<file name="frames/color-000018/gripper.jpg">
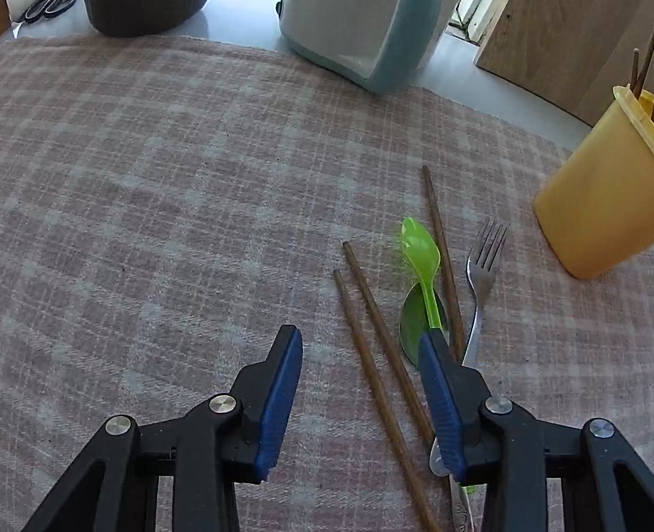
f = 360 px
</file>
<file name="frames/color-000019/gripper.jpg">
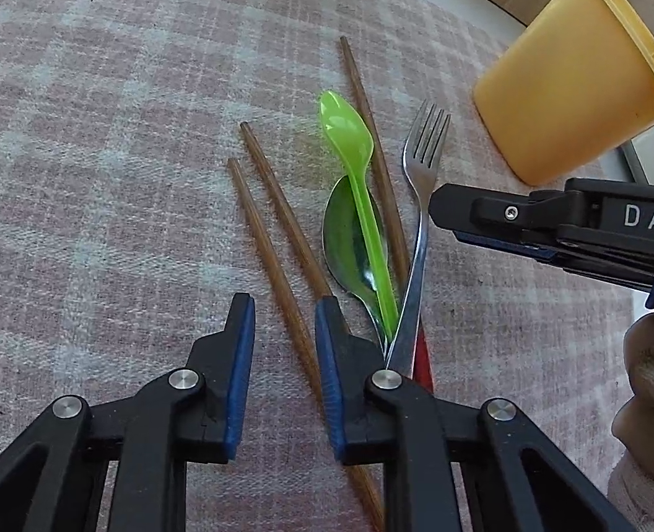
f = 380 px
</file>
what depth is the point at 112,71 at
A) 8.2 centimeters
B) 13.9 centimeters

B

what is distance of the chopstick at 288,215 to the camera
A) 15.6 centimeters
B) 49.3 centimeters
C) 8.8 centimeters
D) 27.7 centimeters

A

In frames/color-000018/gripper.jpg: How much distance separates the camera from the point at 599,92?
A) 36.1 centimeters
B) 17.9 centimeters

A

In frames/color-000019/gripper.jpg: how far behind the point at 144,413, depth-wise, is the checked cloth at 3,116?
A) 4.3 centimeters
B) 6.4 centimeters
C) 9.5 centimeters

A

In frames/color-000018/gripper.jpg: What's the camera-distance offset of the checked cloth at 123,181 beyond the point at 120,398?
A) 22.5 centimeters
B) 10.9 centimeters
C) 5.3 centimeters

C

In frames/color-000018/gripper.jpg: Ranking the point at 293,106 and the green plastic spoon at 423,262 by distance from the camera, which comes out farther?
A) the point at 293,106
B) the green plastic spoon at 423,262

A

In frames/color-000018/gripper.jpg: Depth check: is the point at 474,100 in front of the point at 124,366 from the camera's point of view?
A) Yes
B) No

B

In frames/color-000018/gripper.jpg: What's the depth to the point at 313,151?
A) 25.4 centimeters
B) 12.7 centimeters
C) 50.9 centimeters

A

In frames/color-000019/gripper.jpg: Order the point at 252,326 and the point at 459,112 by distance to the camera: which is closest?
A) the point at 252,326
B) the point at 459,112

A

